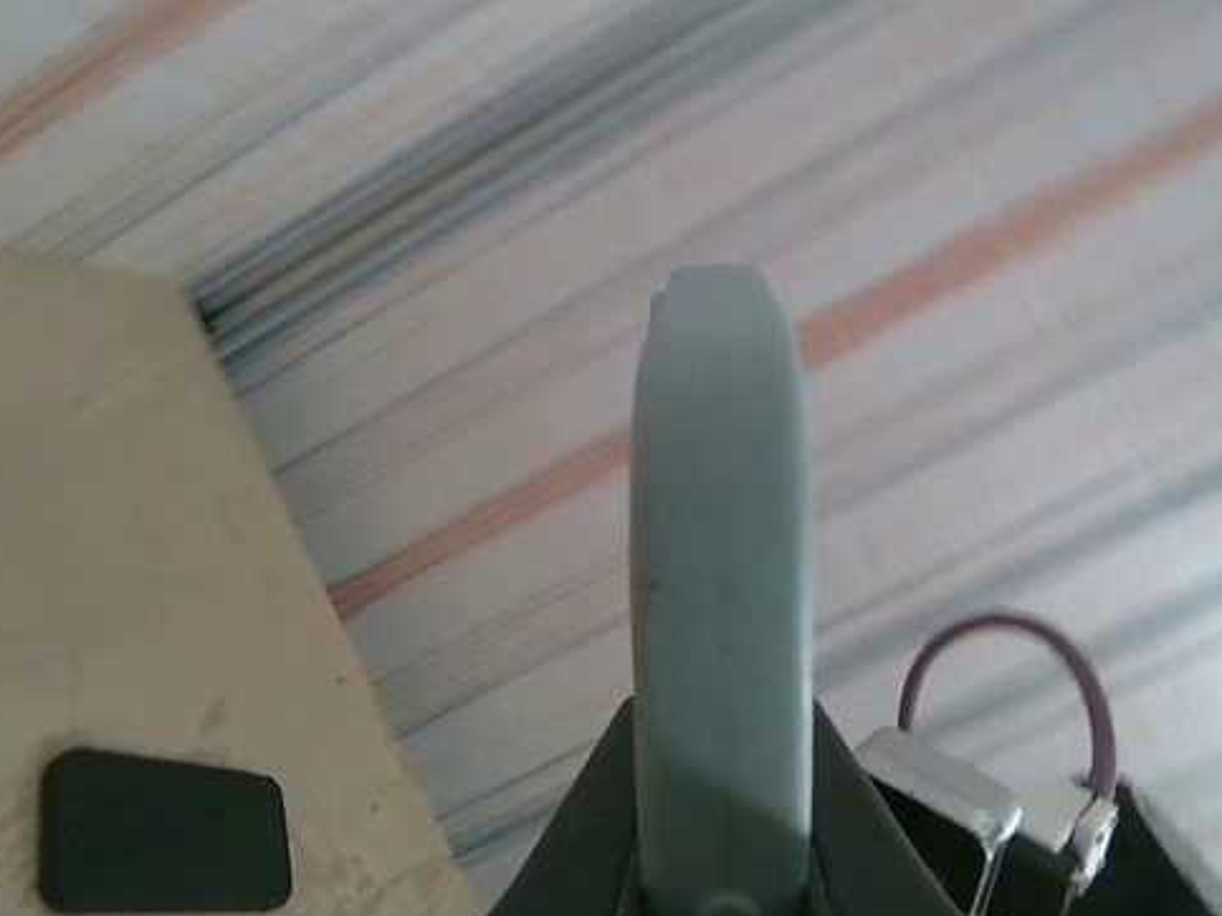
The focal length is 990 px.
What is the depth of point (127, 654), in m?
0.537
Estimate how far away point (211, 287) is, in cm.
78.4
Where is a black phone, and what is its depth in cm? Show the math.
Location: (140, 833)
Edges: (165, 760), (165, 912)
Span in pixels = 912 - 760 = 152 px
Physical span ≈ 7.3 cm
Distance from the camera = focal length × physical span / span in pixels = 990 × 7.3 / 152 = 47.5 cm
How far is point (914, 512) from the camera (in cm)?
74.3
